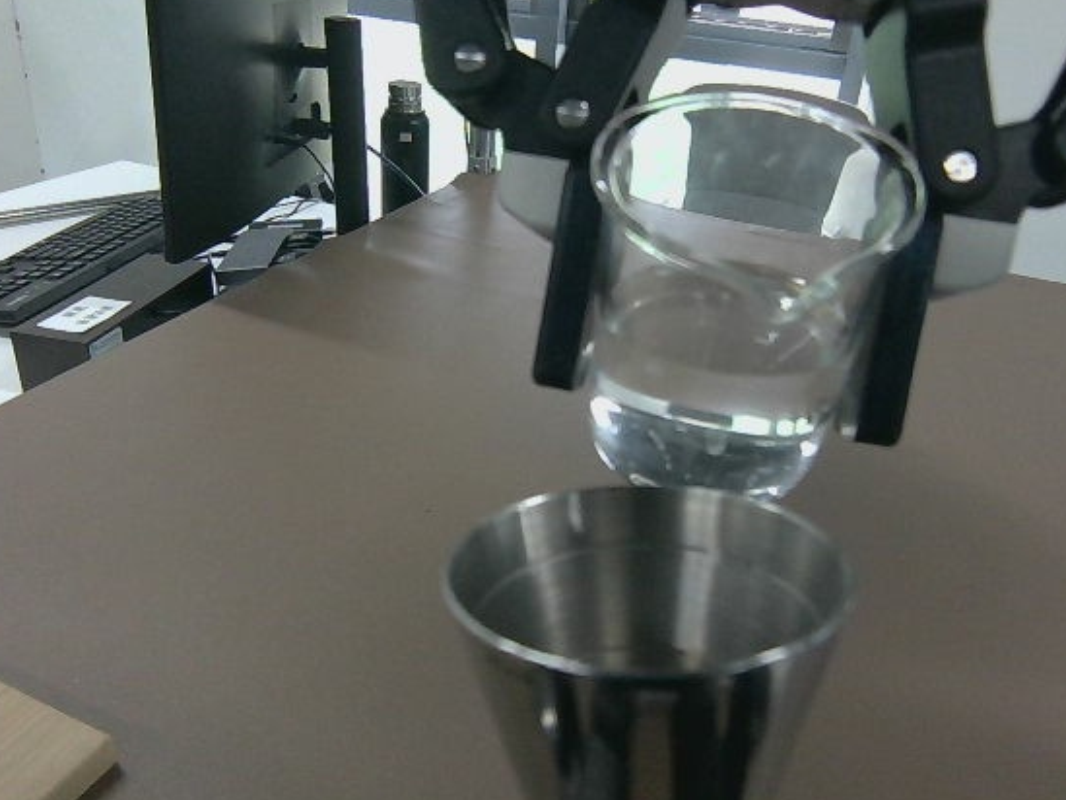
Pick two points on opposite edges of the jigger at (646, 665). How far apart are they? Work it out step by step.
Actual span ≈ 3.5 cm
Edges: (476, 665), (822, 665)
Apparent span = 822 − 476 = 346 px
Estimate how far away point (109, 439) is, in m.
0.647
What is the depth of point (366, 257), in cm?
100.8
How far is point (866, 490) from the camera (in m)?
0.673
